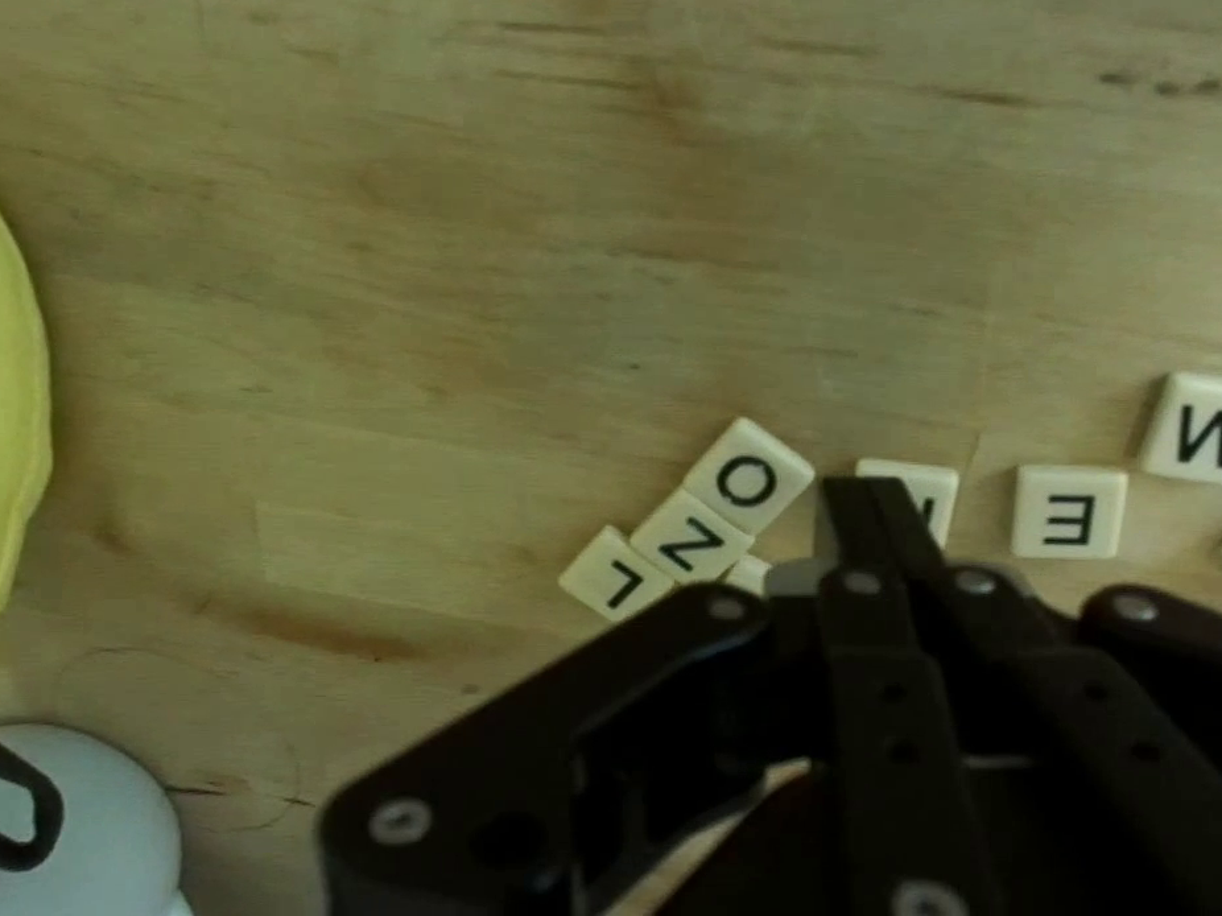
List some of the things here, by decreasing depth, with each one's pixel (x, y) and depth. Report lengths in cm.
1. white letter tile: [607, 576]; 20.2 cm
2. white letter tile: [686, 540]; 19.4 cm
3. white letter tile: [750, 477]; 18.4 cm
4. white letter tile: [1061, 511]; 17.8 cm

